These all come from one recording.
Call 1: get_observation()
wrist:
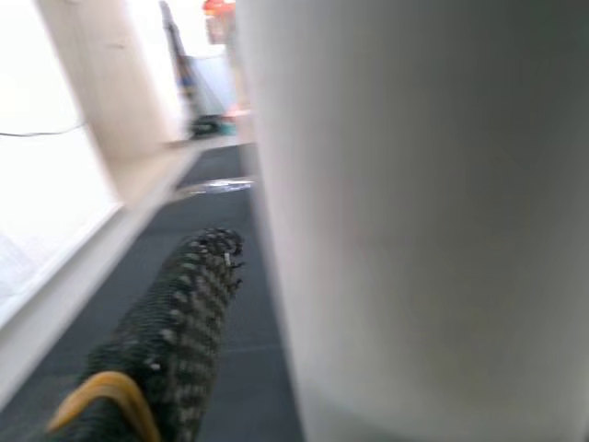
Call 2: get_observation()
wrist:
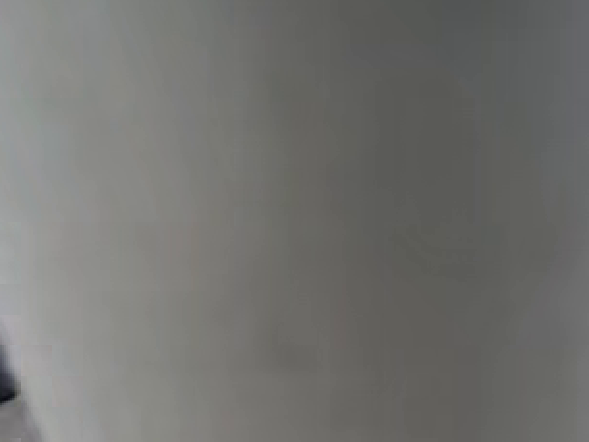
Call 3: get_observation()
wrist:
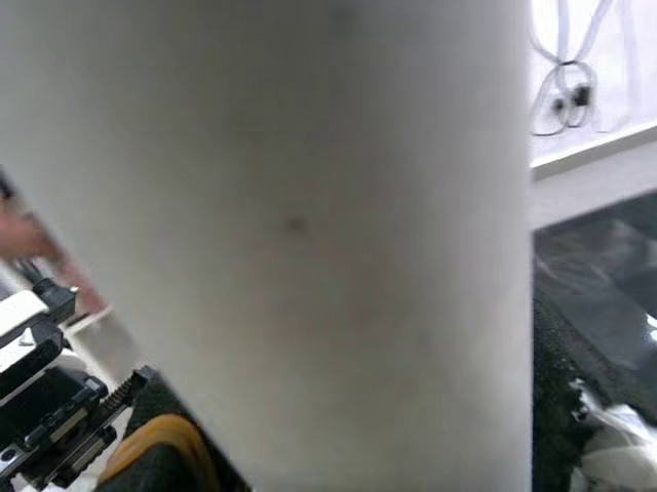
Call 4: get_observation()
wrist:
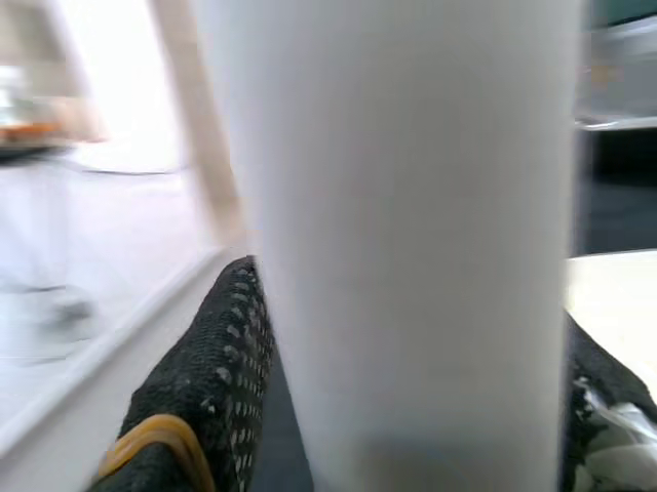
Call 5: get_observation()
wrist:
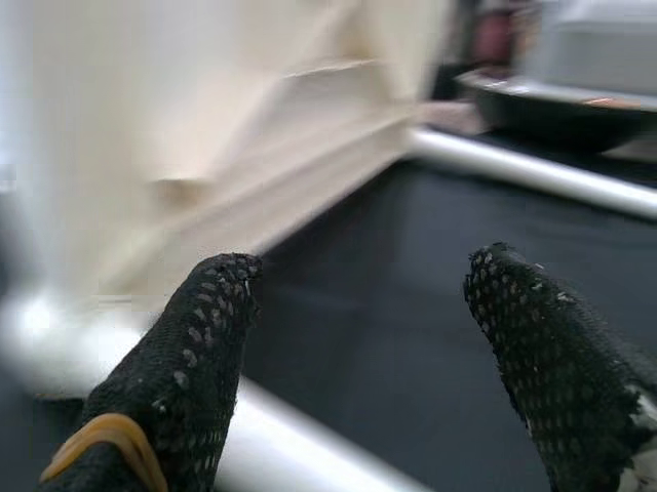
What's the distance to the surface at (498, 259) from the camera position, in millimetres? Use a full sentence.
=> Relative to the camera, the surface at (498, 259) sits at a depth of 89mm.
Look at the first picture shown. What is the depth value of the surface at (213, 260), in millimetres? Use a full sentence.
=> The photo places the surface at (213, 260) at a depth of 77mm.
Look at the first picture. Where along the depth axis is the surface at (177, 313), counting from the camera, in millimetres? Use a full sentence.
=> Looking through the camera, the surface at (177, 313) is about 66mm away.
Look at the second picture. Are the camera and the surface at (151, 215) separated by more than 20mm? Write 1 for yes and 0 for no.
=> 1
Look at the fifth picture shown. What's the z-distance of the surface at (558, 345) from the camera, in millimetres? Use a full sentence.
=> The camera sees the surface at (558, 345) at a depth of 66mm.
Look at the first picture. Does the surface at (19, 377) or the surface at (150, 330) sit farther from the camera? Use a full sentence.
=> Comparing the surface at (150, 330) and the surface at (19, 377), the more distant object is the surface at (19, 377).
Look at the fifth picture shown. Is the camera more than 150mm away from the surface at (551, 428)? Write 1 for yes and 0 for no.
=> 0
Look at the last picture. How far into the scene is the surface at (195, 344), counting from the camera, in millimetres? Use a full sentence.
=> Relative to the camera, the surface at (195, 344) sits at a depth of 65mm.
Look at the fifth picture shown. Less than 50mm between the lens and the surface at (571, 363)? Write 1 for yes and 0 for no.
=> 0
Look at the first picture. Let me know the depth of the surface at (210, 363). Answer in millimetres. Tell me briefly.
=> The depth of the surface at (210, 363) is 68mm.
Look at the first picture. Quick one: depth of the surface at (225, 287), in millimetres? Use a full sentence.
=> The camera's distance to the surface at (225, 287) comes out to 84mm.
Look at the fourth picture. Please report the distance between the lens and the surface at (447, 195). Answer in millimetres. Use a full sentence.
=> Seen from the camera, the surface at (447, 195) lies at a depth of 44mm.
